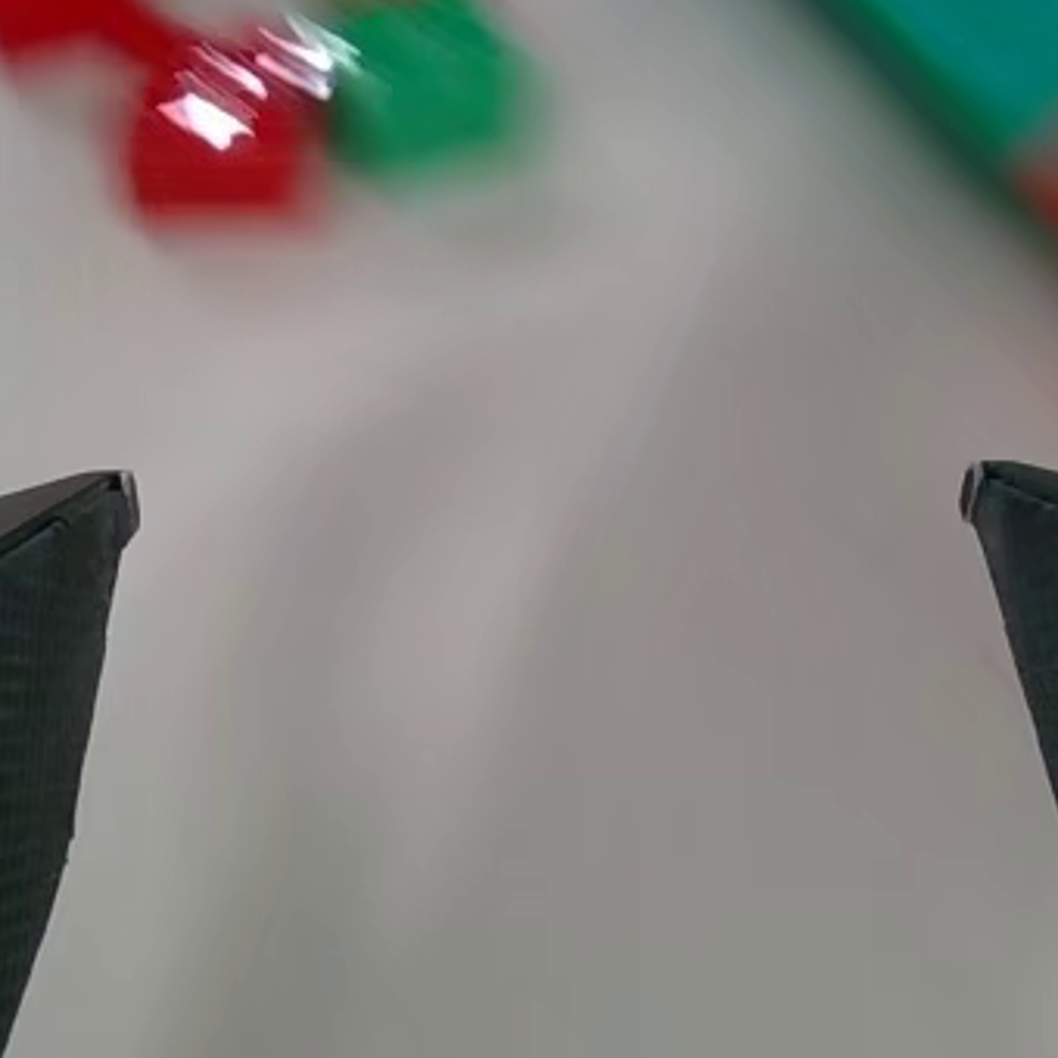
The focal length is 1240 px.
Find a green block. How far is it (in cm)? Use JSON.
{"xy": [430, 85], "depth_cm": 22.1}
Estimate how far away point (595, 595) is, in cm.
17.1
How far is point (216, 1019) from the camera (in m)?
0.127
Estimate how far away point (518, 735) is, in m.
0.157
